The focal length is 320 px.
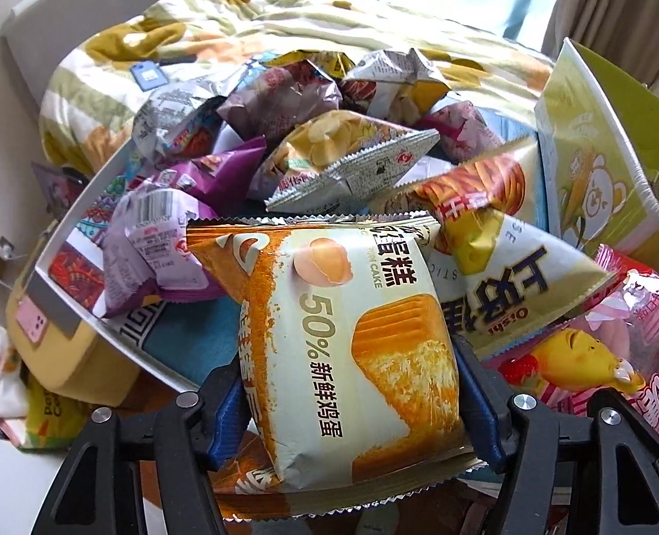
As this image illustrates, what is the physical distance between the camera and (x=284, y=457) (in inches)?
2.81

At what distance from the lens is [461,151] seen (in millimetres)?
244

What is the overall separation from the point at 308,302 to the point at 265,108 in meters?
0.192

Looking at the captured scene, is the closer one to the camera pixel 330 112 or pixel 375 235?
pixel 375 235

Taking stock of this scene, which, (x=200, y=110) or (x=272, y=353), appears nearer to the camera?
(x=272, y=353)

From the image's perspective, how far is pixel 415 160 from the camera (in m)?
0.195

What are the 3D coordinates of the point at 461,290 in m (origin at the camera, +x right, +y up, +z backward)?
(0.053, -0.009, -0.120)

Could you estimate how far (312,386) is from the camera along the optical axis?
0.080m

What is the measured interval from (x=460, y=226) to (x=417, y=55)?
0.208 metres

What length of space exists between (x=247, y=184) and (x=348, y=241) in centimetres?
13.4

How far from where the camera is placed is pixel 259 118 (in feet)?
0.732

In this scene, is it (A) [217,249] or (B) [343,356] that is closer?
(B) [343,356]

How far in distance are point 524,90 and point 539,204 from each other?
26.03 inches

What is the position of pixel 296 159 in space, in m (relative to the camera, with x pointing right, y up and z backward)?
(-0.021, 0.066, -0.185)

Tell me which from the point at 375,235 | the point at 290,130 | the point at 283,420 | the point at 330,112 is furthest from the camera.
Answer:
the point at 290,130

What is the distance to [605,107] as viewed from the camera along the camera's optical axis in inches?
5.48

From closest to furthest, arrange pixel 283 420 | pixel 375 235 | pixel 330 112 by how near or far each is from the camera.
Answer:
pixel 283 420 → pixel 375 235 → pixel 330 112

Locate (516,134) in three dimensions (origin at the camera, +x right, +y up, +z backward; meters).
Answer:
(0.214, 0.155, -0.299)

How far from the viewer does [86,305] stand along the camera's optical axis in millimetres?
202

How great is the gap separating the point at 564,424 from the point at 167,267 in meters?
0.183

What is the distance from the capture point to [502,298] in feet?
0.370

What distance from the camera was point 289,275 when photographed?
92mm

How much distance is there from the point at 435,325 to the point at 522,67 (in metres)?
0.982
